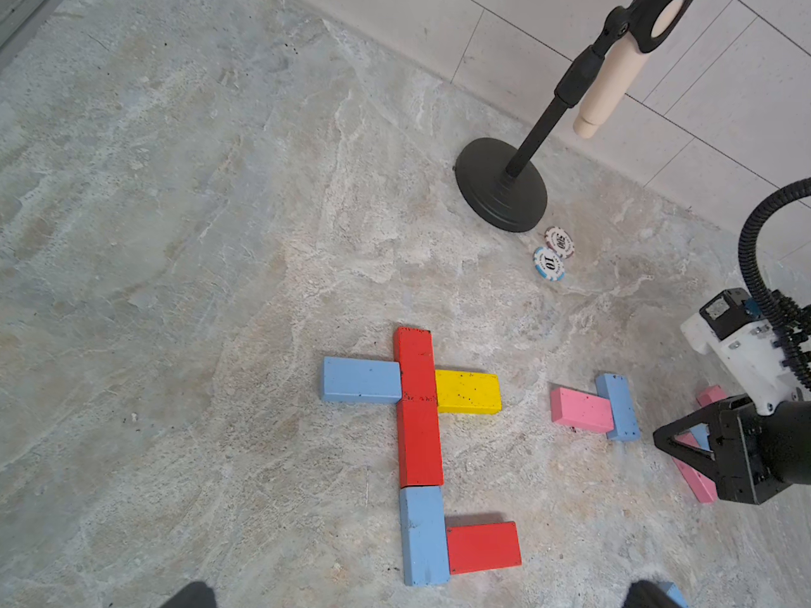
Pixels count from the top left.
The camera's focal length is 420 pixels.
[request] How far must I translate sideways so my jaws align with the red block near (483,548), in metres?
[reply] right by 0.045 m
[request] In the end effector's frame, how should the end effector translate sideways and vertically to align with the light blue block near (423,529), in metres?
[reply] right by 0.002 m and down by 0.148 m
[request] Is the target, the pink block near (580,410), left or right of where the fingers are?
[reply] right
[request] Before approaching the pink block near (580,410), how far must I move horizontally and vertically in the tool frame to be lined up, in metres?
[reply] right by 0.146 m and down by 0.132 m
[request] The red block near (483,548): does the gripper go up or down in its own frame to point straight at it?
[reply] down
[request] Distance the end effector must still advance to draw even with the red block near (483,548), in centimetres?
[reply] 15.2 cm
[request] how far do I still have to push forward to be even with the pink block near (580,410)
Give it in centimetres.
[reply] 26.2 cm
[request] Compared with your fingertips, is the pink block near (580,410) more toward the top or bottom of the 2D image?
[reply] top
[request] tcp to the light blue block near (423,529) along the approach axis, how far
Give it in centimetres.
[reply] 14.9 cm
